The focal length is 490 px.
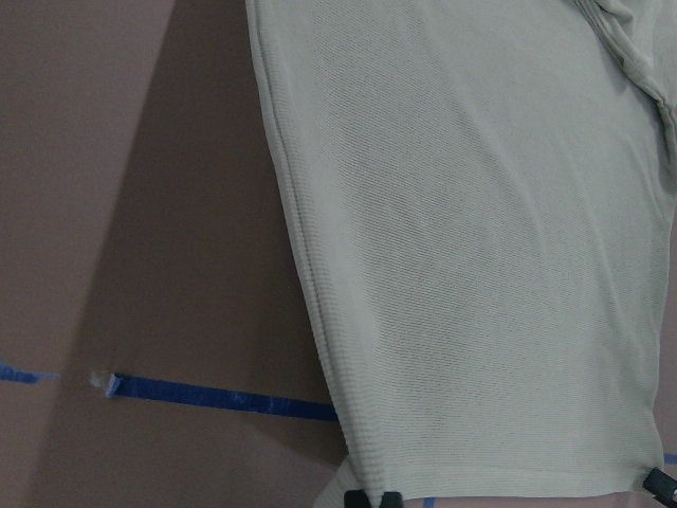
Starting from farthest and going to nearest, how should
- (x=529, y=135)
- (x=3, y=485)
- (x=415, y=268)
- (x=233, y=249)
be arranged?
(x=529, y=135)
(x=415, y=268)
(x=233, y=249)
(x=3, y=485)

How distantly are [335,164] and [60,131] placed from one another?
0.148 meters

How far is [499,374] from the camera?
0.370 m

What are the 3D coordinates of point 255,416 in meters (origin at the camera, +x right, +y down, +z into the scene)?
(-0.046, 0.089, 0.274)

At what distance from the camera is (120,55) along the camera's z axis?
24.4 cm

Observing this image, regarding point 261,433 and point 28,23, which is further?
point 261,433

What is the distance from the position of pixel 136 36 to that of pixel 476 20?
0.259m

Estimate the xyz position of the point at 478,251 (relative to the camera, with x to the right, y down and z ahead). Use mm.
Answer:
(104, -4, 366)

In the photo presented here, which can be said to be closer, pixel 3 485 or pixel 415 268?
pixel 3 485

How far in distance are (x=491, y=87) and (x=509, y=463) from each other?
287mm

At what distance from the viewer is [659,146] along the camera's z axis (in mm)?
528

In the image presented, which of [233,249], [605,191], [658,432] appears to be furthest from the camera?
[658,432]

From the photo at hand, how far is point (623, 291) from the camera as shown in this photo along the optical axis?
0.480 m

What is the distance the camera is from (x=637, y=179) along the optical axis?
0.501m

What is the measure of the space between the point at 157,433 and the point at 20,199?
0.128 metres

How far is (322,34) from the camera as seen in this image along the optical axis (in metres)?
0.299

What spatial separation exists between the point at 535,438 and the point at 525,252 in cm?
14.6

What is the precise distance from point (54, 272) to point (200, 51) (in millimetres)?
136

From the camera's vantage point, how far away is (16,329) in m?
0.218

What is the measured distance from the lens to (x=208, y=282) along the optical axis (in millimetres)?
263

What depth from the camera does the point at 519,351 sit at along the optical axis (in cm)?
38.6

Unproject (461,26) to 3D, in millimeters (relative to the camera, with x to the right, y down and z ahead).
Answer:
(93, -175, 374)

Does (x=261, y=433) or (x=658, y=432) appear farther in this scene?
(x=658, y=432)
